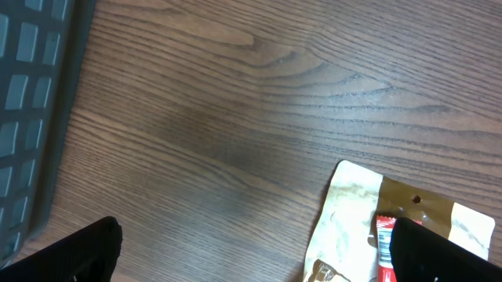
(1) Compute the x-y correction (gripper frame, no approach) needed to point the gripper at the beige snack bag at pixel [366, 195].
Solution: Move the gripper 4.3 inches to the right and 3.1 inches down.
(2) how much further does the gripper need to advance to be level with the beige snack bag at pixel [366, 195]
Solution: I'd say 4.9 inches.
